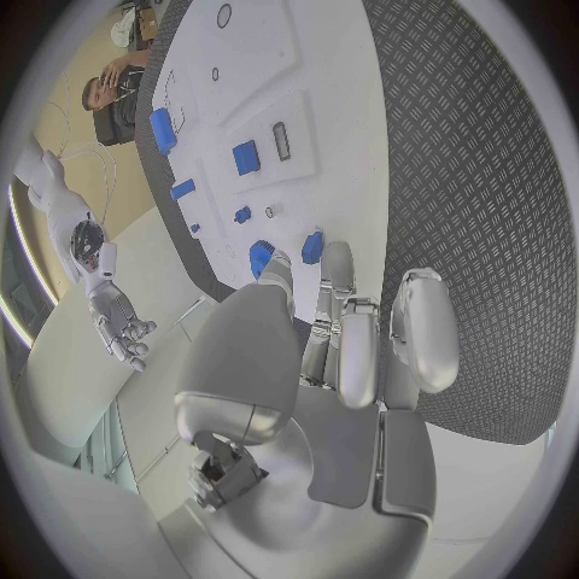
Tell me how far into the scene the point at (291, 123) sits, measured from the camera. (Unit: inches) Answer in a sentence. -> From the look of it, the point at (291, 123) is 3.6 inches from the camera.
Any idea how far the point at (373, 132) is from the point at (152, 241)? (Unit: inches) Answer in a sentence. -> The vector from the point at (373, 132) to the point at (152, 241) has a length of 62.4 inches.
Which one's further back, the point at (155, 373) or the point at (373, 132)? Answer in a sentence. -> Of the point at (155, 373) and the point at (373, 132), the one farther from the camera is the point at (155, 373).
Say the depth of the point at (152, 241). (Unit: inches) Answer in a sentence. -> Relative to the camera, the point at (152, 241) sits at a depth of 41.4 inches.
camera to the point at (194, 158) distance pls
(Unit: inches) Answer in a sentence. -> From the look of it, the point at (194, 158) is 7.3 inches from the camera.
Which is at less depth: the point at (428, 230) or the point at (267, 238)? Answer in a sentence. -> Looking at the point at (428, 230) and the point at (267, 238), the camera sits closer to the point at (428, 230).
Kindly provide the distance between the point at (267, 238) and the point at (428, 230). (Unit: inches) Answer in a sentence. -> The segment joining the point at (267, 238) and the point at (428, 230) has a length of 6.5 inches.
